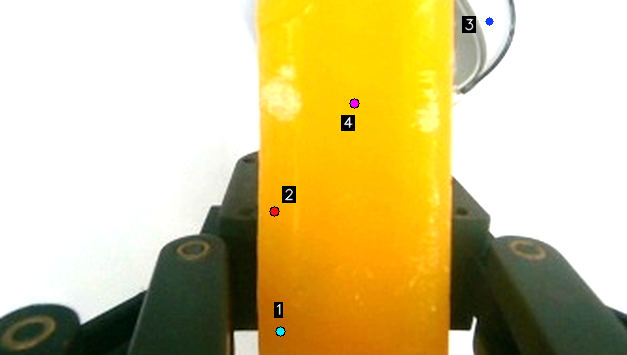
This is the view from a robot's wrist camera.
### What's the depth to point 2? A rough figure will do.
71 mm

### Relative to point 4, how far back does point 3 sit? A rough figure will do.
118 mm

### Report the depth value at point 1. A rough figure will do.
72 mm

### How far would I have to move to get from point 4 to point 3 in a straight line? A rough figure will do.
150 mm

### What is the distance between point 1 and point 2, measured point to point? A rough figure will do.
21 mm

